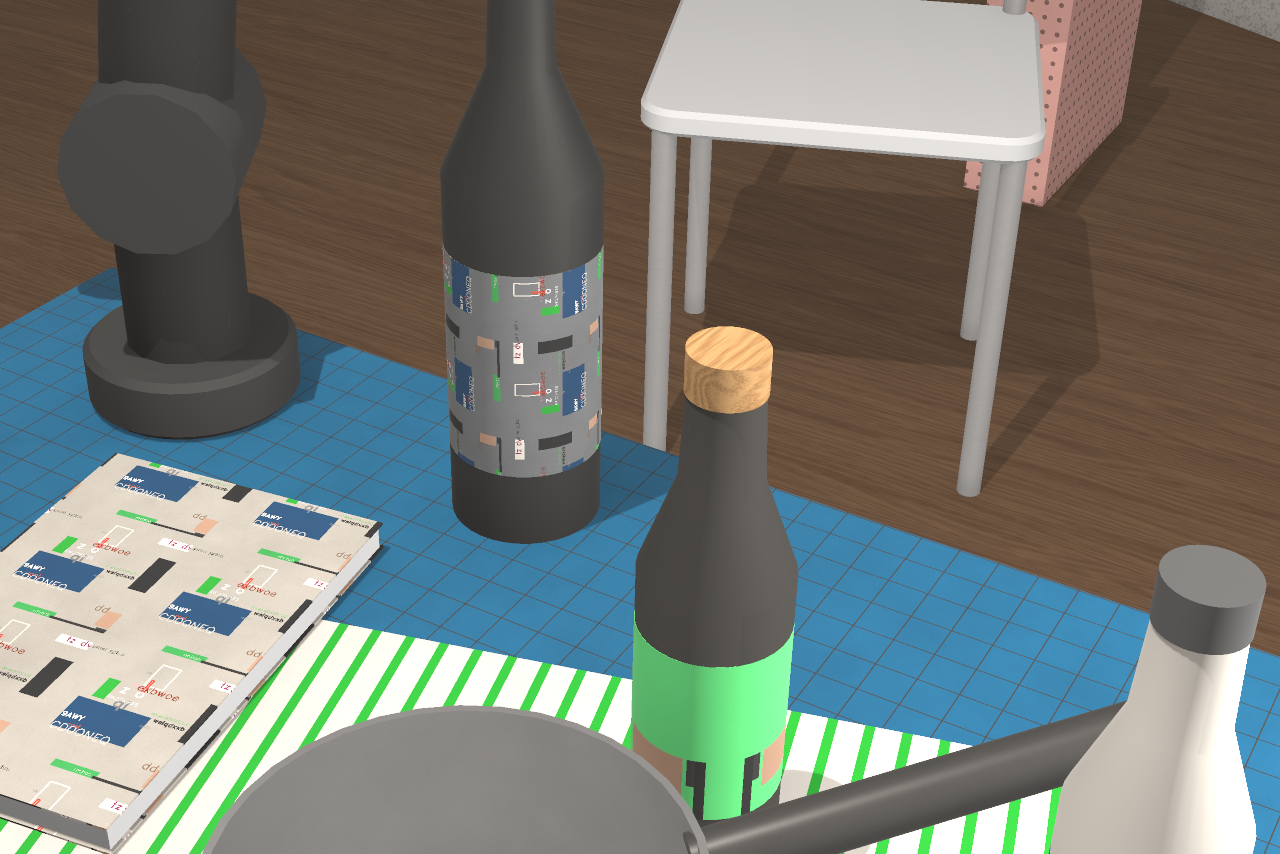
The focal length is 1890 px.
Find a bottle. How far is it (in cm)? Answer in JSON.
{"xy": [717, 594], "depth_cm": 66.8}
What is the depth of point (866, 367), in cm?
249.9
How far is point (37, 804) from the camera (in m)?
0.757
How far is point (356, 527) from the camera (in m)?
0.922
